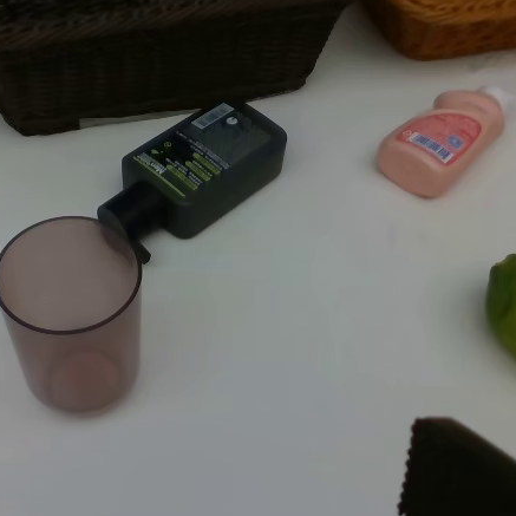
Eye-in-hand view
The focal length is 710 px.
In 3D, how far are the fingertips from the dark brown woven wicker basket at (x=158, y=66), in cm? 41.6 cm
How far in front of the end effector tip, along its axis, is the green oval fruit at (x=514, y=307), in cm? 25.2 cm
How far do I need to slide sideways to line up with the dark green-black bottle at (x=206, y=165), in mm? 26 mm right
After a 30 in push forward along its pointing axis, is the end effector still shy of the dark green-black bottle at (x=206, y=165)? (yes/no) No
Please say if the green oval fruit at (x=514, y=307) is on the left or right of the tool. Right
